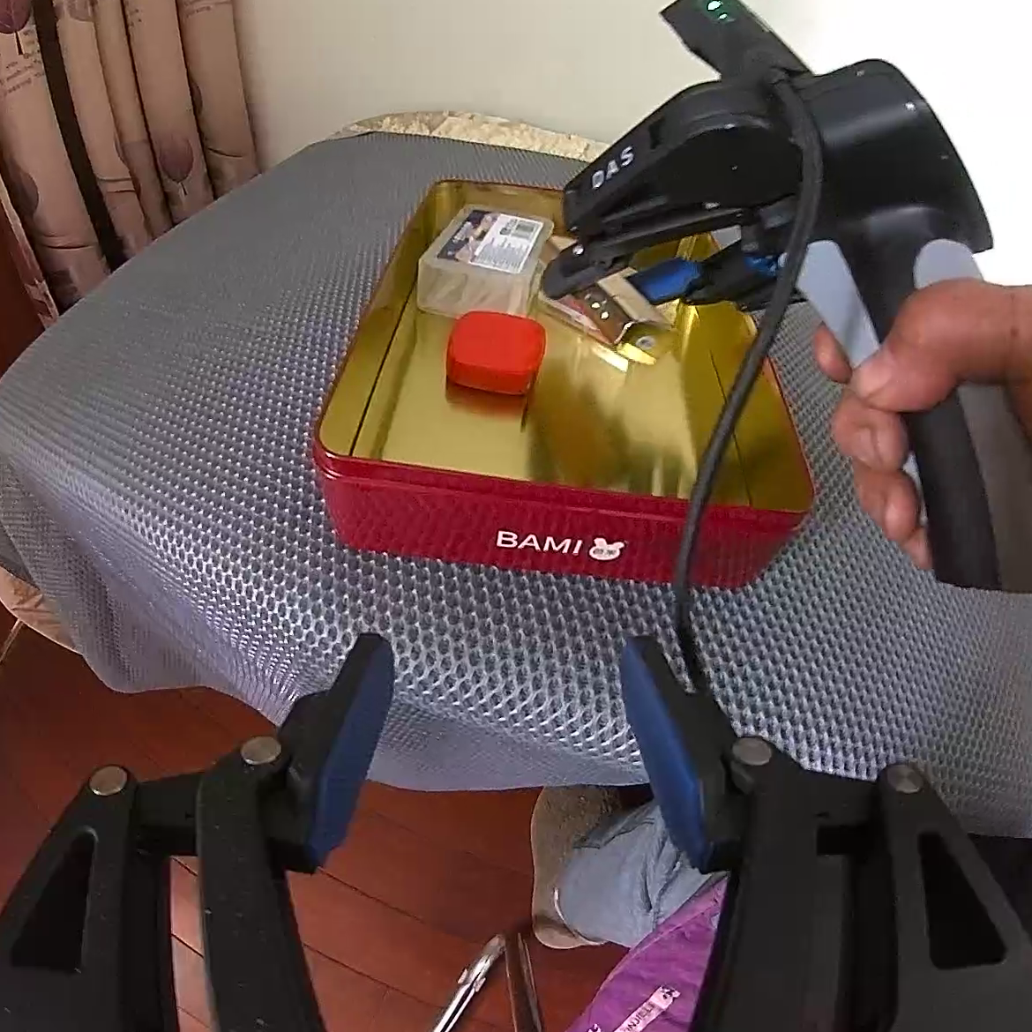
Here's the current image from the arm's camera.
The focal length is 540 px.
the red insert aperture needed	4.4cm.
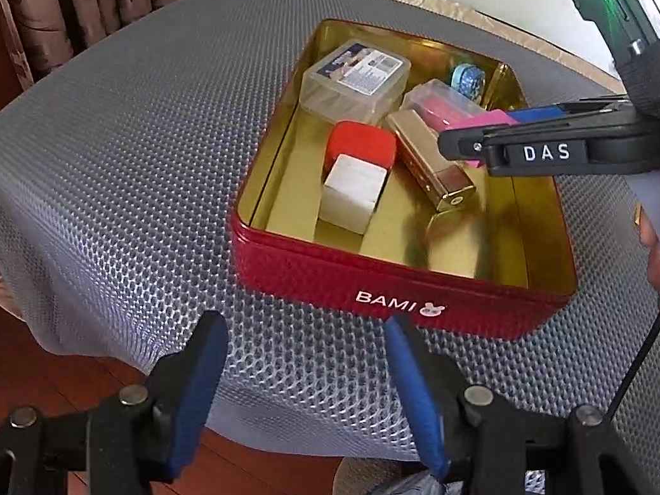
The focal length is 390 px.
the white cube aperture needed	2.9cm.
